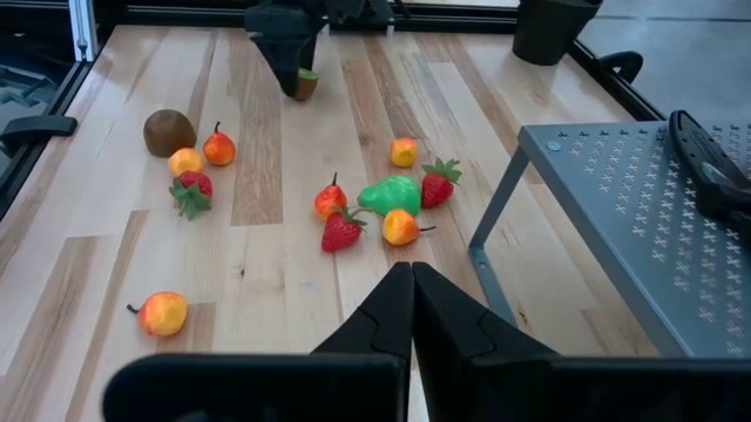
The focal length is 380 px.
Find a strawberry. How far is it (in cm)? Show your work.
Location: (441, 176)
Opposite edges: (439, 204), (442, 162)
Span in the image = sqrt((442 - 439)**2 + (204 - 162)**2) = 42 px
Physical span ~ 4.2 cm
Depth = focal length * physical span / span in the image = 380 * 4.2 / 42 = 38.0 cm
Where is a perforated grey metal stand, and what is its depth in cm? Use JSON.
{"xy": [669, 252], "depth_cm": 19.2}
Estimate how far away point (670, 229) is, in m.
0.203
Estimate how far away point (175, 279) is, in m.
0.301
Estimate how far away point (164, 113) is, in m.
0.384
